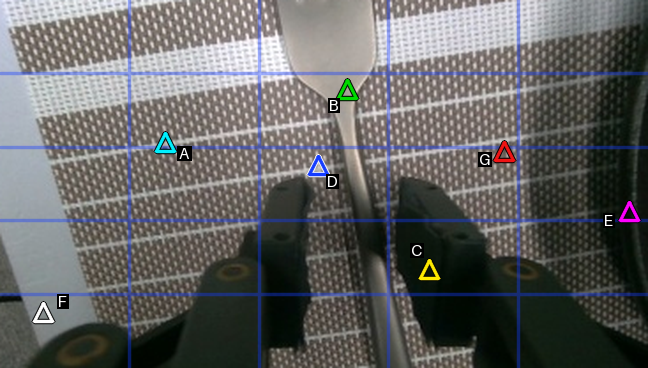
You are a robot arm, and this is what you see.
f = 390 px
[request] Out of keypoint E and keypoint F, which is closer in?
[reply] Keypoint E
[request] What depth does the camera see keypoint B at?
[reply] 10.0 centimeters
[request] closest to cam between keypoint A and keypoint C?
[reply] Keypoint C
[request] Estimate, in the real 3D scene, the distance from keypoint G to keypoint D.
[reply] 5.3 centimeters
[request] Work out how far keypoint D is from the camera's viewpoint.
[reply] 10.7 centimeters
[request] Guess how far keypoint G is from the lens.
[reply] 10.9 centimeters
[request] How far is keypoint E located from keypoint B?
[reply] 7.3 centimeters
